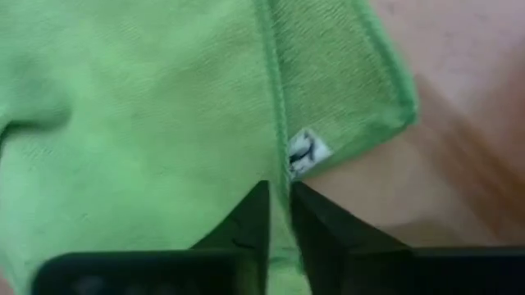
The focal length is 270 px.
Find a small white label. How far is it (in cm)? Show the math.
Position in the image: (308, 152)
Edges: (288, 161), (320, 139)
Apparent size = √((320 − 288)² + (161 − 139)²) = 39 px
True size ≈ 1.7 cm
Distance = focal length × true size ÷ apparent size = 270 × 1.7 ÷ 39 = 11.8 cm
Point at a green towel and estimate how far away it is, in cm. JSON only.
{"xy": [162, 91], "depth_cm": 12.9}
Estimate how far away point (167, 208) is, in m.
0.144
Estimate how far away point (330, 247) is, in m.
0.067
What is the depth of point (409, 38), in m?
0.098
